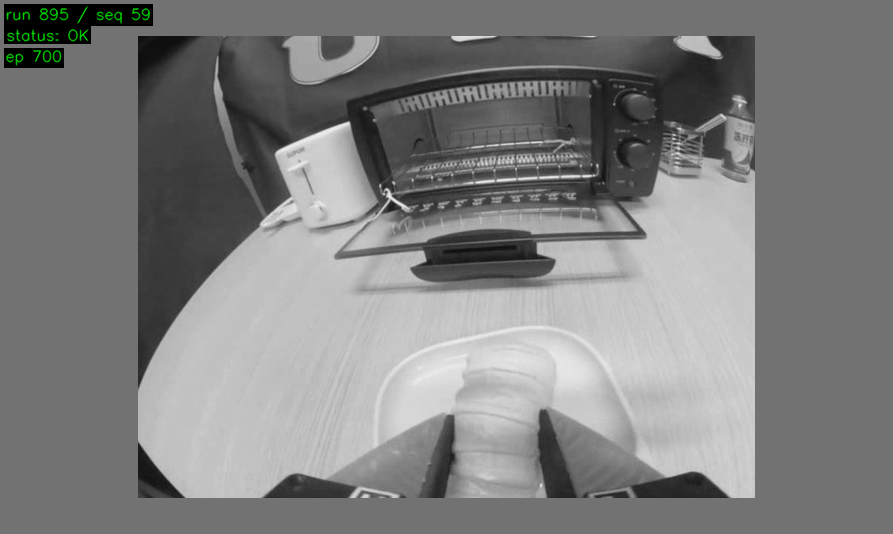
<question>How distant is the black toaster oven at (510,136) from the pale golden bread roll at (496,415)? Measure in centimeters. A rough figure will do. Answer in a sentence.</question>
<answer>I get 51 cm.</answer>
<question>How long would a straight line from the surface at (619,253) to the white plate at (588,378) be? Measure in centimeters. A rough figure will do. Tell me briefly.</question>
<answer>approx 15 cm</answer>
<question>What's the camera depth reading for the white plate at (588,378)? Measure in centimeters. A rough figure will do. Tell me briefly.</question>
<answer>Estimated at 15 cm.</answer>
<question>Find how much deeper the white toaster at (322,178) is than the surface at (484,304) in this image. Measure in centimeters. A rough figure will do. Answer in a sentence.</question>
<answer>The white toaster at (322,178) sits 14 cm further back.</answer>
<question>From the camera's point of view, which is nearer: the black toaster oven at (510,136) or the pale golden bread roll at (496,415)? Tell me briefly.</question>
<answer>Going with the pale golden bread roll.</answer>
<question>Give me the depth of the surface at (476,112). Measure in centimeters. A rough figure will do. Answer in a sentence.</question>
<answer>The depth is 46 cm.</answer>
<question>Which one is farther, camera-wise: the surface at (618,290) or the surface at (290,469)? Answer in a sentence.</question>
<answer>The farther one is the surface at (618,290).</answer>
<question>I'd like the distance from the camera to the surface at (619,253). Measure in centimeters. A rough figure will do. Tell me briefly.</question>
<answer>Depth: 24 cm.</answer>
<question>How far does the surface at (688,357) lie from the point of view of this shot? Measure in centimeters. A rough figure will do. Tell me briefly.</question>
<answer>Around 14 cm.</answer>
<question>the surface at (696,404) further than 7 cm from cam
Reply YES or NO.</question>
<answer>YES.</answer>
